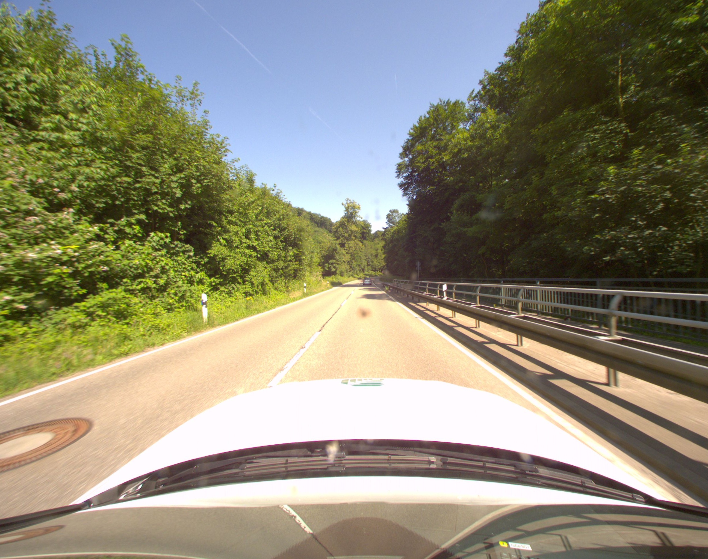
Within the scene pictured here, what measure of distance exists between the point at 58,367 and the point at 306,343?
438 cm

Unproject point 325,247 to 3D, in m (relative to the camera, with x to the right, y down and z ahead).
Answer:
(-8.80, -8.10, 70.27)

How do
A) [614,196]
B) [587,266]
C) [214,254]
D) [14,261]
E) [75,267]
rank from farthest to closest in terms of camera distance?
[587,266], [214,254], [614,196], [75,267], [14,261]

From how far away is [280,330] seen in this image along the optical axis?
8175 mm

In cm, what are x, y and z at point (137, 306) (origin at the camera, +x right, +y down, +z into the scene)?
(-598, 77, 717)

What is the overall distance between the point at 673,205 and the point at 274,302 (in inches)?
699

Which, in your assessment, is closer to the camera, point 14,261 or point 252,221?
point 14,261

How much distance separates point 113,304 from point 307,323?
17.5ft

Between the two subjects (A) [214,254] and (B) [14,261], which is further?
(A) [214,254]

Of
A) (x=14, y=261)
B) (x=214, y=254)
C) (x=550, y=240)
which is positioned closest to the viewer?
(x=14, y=261)

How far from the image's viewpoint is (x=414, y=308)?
12.7 m

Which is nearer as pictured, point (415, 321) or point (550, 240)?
point (415, 321)

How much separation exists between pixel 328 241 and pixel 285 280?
50.5m

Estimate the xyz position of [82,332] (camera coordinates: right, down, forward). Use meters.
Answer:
(-6.08, 1.18, 5.83)

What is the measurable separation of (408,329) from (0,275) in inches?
346

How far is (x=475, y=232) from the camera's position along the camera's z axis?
67.1 feet

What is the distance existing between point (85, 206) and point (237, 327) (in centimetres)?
533

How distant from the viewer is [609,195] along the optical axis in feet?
29.0

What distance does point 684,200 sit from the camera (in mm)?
8937

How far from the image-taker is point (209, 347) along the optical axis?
244 inches

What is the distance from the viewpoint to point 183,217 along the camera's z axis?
1077 centimetres

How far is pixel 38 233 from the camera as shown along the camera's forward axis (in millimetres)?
5739

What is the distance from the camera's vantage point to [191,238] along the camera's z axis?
38.5 ft
